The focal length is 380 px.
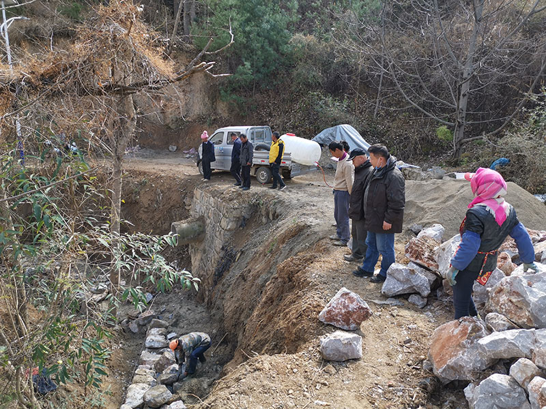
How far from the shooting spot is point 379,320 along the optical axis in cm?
443

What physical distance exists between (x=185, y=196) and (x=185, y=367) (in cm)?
709

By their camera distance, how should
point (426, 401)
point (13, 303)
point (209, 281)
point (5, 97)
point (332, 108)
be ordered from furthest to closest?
point (332, 108) → point (209, 281) → point (5, 97) → point (13, 303) → point (426, 401)

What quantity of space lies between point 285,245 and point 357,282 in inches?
97.4

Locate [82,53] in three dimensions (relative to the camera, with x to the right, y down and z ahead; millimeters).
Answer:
(-3089, -2456, 6195)

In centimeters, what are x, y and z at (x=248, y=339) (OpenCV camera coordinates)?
(-38, 213, 604)

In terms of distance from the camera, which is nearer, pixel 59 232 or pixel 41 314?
pixel 59 232

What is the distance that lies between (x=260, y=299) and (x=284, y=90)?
15.3m

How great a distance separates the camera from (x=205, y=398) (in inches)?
181

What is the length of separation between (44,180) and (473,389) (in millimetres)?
3976

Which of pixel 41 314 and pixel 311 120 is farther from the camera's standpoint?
pixel 311 120

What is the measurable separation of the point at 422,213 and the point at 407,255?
7.92 feet

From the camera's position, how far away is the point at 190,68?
638cm

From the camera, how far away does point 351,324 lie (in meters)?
4.20

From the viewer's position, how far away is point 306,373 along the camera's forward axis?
3682 millimetres

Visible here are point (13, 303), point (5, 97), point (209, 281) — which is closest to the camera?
point (13, 303)

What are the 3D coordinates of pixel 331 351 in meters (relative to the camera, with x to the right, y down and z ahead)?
(0.58, 1.46, 3.79)

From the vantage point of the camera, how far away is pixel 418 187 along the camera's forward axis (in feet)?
27.7

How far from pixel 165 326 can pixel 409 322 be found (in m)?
6.61

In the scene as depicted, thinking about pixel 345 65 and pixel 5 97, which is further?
pixel 345 65

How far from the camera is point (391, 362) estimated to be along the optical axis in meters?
3.73

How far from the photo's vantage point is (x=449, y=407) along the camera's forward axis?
3229 mm

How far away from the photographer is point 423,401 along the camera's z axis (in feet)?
10.7
